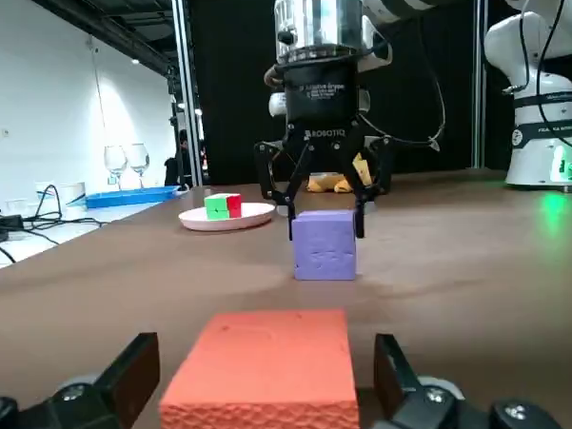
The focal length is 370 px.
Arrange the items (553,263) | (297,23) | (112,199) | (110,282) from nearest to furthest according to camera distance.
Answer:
(297,23), (553,263), (110,282), (112,199)

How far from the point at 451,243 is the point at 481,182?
664 millimetres

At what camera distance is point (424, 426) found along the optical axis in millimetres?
83

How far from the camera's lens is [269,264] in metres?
0.431

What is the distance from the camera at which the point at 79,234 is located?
737 millimetres

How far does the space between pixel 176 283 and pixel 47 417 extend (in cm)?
30.8

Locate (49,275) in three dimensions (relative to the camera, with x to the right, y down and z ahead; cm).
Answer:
(-29.4, 7.6, 45.6)

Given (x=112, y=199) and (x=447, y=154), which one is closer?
(x=112, y=199)

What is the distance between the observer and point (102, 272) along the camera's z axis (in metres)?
0.452

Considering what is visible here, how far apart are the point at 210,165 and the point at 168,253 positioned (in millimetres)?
1052

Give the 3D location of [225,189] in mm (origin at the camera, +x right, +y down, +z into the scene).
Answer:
(-222, -90, 1354)

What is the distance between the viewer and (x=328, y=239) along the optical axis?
1.178ft

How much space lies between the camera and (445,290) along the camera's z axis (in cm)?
32.0

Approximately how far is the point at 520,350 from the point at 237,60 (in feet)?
4.696

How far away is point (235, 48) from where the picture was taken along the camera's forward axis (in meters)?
1.427

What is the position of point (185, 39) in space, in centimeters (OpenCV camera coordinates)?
(-38.5, -66.9, 141.2)

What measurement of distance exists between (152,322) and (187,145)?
129.8 cm

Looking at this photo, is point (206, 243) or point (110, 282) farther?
point (206, 243)

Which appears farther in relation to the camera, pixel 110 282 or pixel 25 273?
pixel 25 273

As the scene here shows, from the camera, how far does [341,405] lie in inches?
4.17

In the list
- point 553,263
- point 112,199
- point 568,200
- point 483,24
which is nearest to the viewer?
point 553,263

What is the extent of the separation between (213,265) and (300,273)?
12.3cm

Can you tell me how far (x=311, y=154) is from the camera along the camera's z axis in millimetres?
354
